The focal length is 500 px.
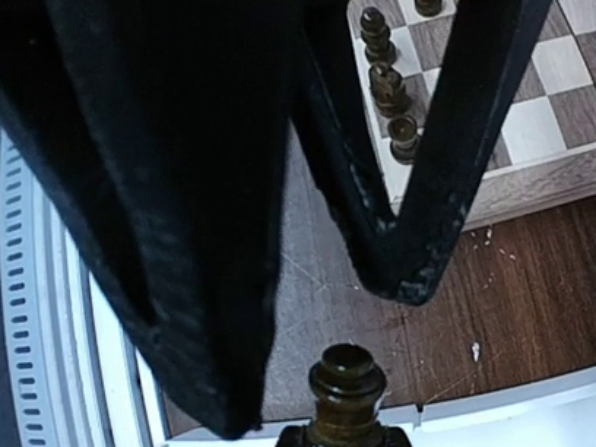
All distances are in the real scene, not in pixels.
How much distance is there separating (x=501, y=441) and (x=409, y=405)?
2.06 inches

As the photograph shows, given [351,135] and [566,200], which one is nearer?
[351,135]

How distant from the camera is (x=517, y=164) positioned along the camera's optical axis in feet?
0.732

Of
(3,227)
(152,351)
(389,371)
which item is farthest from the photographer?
(3,227)

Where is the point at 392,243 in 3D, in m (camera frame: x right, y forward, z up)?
(0.017, 0.086, -0.004)

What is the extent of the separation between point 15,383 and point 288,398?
0.206m

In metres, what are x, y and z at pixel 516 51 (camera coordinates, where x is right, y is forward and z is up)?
(0.031, 0.063, 0.024)

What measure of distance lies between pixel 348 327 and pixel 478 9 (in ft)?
0.700

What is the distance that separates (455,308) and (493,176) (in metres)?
0.071

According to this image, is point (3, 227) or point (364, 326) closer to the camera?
point (364, 326)

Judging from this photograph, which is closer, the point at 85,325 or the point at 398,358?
the point at 398,358

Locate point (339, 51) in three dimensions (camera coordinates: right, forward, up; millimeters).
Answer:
(8, 93, 33)

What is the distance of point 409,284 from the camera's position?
86 mm

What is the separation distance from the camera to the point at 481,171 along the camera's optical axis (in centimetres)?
7.4

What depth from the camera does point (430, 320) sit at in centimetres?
24.7

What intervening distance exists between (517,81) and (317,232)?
206mm

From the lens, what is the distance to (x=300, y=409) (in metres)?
0.258

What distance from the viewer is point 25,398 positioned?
11.99 inches

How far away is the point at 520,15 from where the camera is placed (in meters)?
0.059

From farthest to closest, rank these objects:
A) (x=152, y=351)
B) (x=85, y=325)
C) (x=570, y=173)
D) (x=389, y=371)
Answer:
(x=85, y=325) > (x=389, y=371) > (x=570, y=173) > (x=152, y=351)

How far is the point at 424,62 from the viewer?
24.5 cm

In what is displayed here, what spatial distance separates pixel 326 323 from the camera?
26.2 cm
